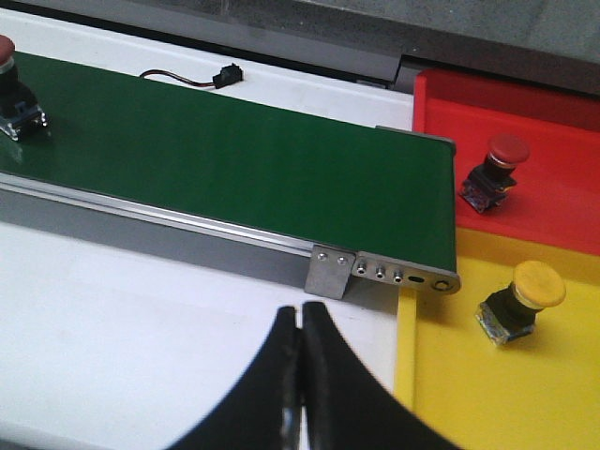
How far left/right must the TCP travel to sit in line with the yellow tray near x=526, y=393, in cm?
17.5cm to the right

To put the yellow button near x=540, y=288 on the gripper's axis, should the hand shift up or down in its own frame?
down

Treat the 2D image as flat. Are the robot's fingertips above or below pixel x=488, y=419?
above

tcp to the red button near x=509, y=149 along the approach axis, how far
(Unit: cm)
about 31.4cm

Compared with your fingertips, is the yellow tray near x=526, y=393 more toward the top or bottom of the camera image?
bottom

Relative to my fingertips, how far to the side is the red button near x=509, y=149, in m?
0.192m to the right

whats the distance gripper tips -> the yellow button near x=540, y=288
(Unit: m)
about 0.280m

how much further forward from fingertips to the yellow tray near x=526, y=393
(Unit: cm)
about 18.6cm

